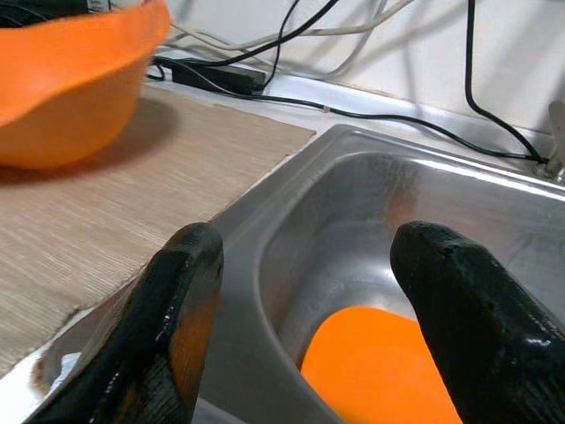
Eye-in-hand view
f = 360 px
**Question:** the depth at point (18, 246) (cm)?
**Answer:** Somewhere near 17.6 cm.

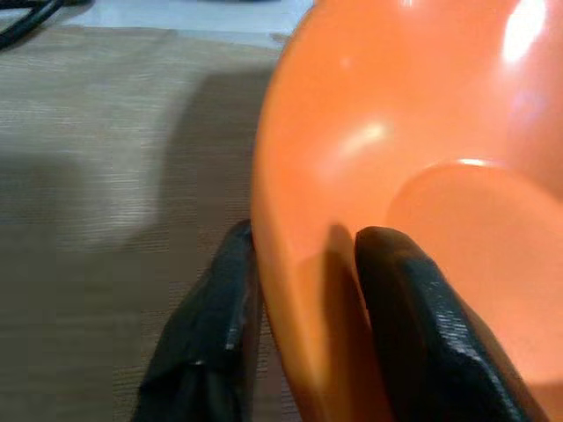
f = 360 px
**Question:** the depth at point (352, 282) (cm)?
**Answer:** Somewhere near 9.3 cm.

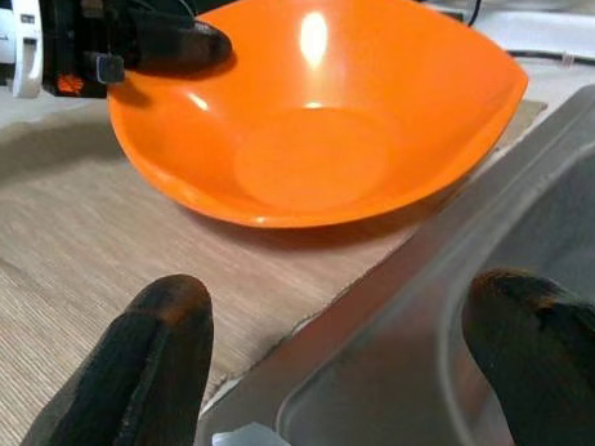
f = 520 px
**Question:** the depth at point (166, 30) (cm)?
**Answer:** Somewhere near 28.5 cm.

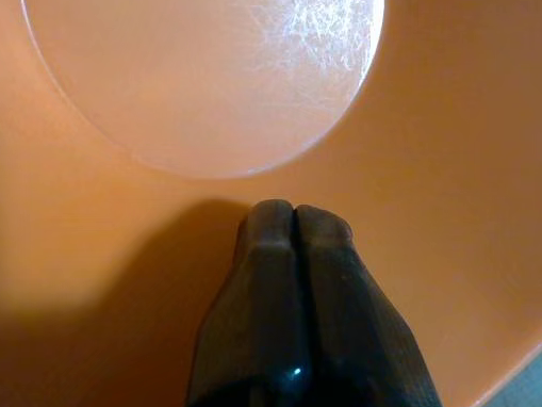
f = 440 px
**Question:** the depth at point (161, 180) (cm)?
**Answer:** Somewhere near 10.5 cm.

